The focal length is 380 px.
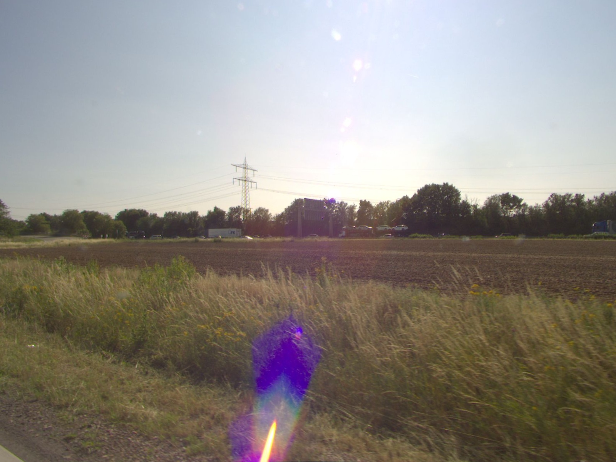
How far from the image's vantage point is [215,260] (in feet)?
59.8

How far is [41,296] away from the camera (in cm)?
794

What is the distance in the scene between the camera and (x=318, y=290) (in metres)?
6.49

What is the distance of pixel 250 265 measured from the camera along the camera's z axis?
15177mm

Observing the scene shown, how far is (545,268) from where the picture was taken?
45.0ft

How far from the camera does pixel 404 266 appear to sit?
1434 cm

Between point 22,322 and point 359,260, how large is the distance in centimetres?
1267

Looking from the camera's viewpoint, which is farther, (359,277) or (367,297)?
(359,277)

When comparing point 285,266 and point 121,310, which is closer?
point 121,310

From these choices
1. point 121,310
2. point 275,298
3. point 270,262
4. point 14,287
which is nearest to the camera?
point 275,298

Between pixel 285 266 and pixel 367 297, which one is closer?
pixel 367 297

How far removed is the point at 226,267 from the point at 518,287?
1015 centimetres

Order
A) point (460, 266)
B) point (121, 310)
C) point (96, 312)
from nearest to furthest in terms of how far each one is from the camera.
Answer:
1. point (96, 312)
2. point (121, 310)
3. point (460, 266)

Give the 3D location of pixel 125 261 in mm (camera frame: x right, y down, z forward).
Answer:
(-9071, 1451, 18934)

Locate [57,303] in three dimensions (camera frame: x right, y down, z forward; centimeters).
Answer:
(-508, 142, 770)

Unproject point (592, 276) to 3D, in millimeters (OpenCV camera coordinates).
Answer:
(8490, 1315, 11149)

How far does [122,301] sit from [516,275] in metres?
10.8

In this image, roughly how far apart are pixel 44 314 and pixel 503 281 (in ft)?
35.5

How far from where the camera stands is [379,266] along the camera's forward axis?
14.3m

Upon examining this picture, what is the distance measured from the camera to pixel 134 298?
6.91 meters

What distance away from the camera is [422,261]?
16677 mm

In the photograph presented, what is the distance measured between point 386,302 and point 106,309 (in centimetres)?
495

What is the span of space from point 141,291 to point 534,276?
35.4 ft
